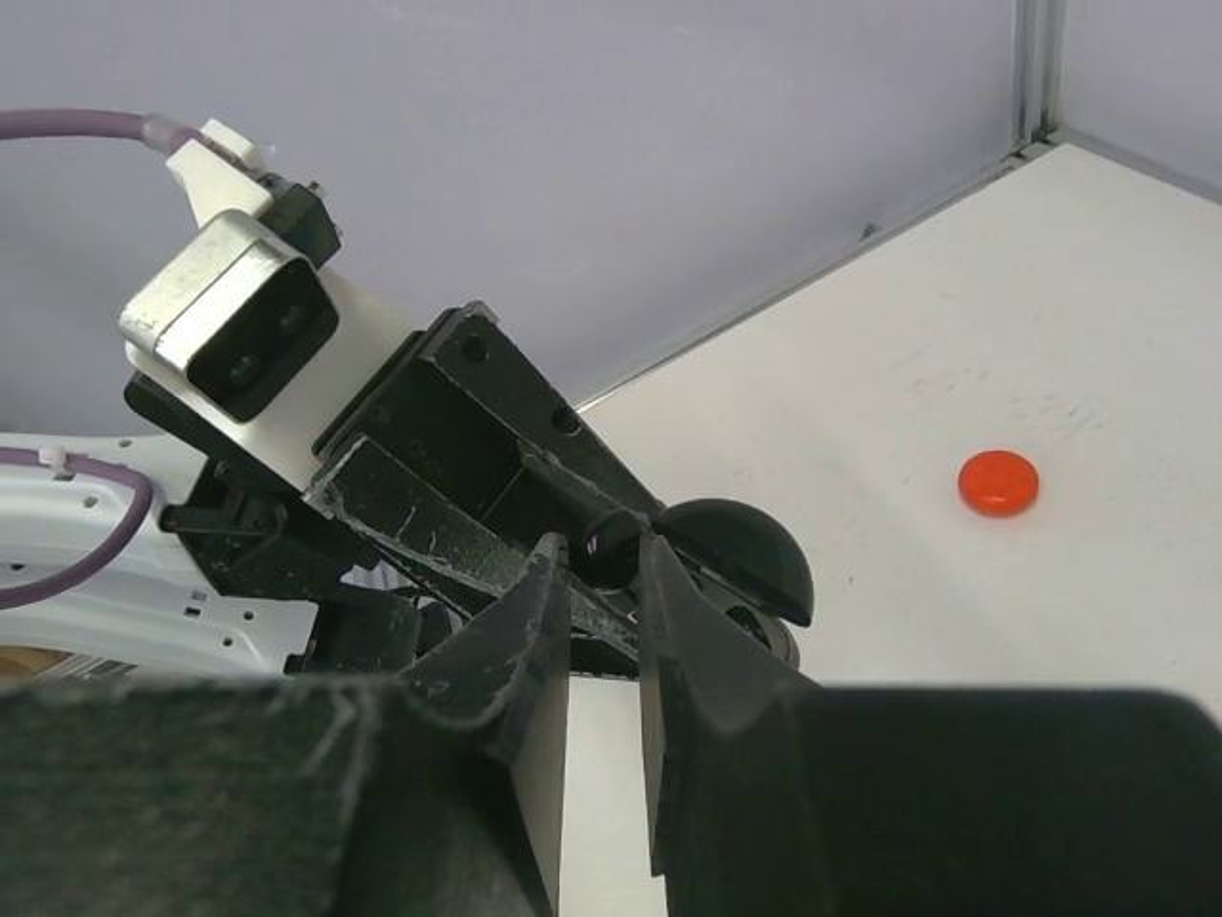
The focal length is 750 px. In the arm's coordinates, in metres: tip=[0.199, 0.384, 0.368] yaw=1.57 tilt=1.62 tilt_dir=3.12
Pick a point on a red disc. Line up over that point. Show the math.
Red disc: at (999, 482)
Going straight down, the gripper lands at: (840, 912)
Offset right in the picture ≈ 0.155 m
Offset up in the picture ≈ 0.236 m
Picture right, in the arm's axes = (cos(yaw), sin(yaw)) = (cos(1.57), sin(1.57)) = (0.001, 1.000)
Picture up, in the arm's axes = (-sin(yaw), cos(yaw)) = (-1.000, 0.001)
Move = offset right * picture right + offset up * picture up = 0.155 * (0.001, 1.000) + 0.236 * (-1.000, 0.001) = (-0.236, 0.155) m
New position = tip + move = (0.199, 0.384) + (-0.236, 0.155) = (-0.037, 0.539) m
Length of the move = sqrt((-0.236)^2 + 0.155^2) = 0.282 m
Lined up already (within 0.02 m)? 0.282 >= 0.02, so no
